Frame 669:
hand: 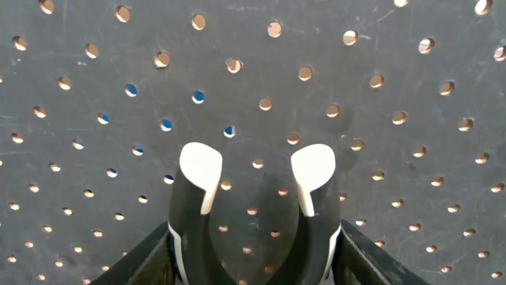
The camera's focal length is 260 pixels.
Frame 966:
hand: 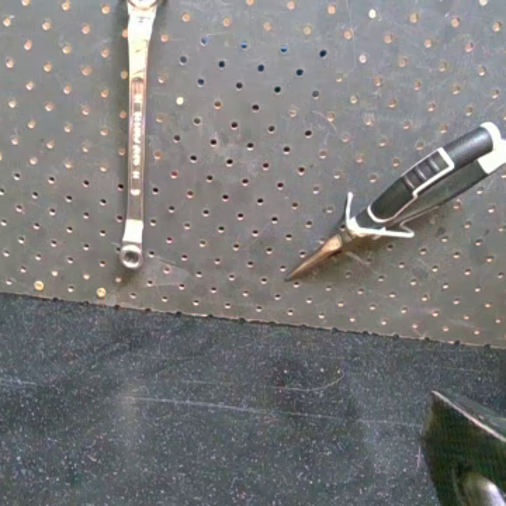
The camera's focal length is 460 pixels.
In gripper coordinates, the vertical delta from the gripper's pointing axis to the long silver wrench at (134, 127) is 1.2cm up.
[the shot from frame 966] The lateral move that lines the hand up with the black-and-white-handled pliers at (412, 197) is 12.3cm to the right.
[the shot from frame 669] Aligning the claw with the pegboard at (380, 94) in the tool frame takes 4.8cm to the right and 4.9cm up.
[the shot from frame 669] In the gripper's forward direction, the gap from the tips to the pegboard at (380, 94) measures 2.7cm.
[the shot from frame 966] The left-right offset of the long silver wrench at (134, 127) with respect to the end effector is 5.5cm to the left.
